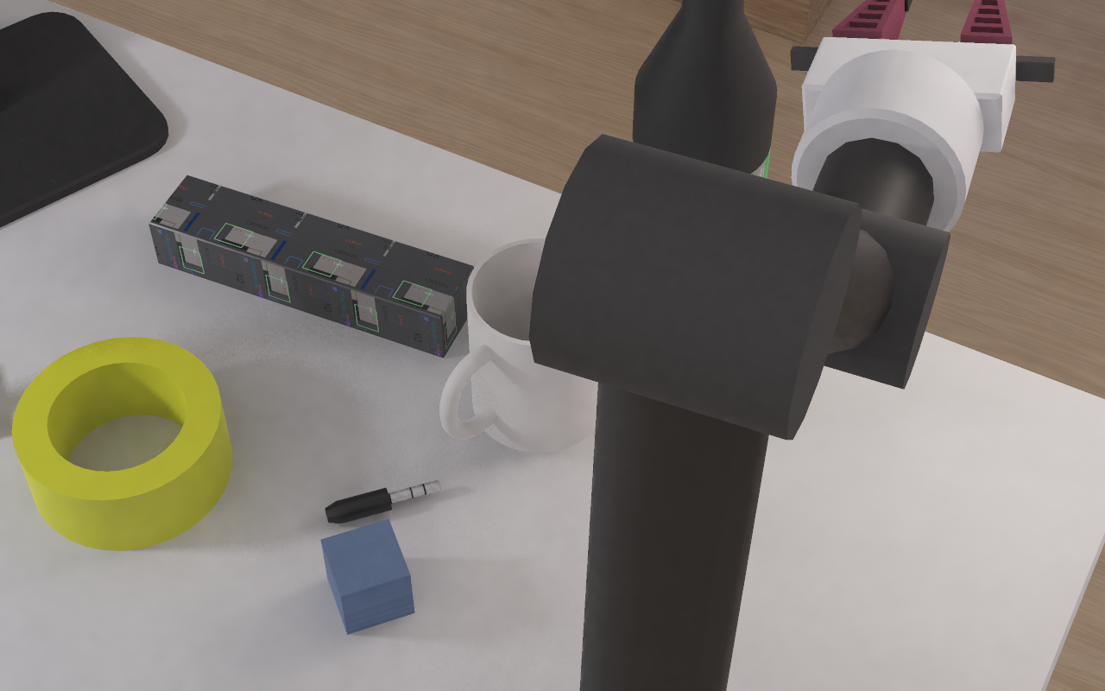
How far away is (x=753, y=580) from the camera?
982mm

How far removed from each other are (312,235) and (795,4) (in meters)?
1.57

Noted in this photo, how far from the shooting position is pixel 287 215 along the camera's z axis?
1.11 metres

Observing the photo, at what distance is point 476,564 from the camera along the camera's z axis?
0.99 meters

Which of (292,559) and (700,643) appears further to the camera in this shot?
(292,559)

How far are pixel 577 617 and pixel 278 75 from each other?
5.579 feet

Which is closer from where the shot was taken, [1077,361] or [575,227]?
[575,227]

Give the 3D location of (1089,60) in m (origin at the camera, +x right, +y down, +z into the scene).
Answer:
(0.760, -0.402, 2.553)

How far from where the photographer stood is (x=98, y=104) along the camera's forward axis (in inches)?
47.74

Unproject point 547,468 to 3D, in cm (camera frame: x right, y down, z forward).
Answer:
(-0.3, 7.0, 103.0)

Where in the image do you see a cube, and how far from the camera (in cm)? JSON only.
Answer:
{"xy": [368, 576], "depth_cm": 93.9}

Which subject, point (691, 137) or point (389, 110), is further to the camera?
point (389, 110)

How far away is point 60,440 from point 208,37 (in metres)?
1.66

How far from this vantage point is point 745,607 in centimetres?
97.1

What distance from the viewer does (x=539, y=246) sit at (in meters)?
1.02

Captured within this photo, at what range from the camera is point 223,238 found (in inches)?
43.13

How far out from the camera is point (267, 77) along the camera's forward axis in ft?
8.31

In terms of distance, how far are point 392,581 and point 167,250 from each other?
0.979ft
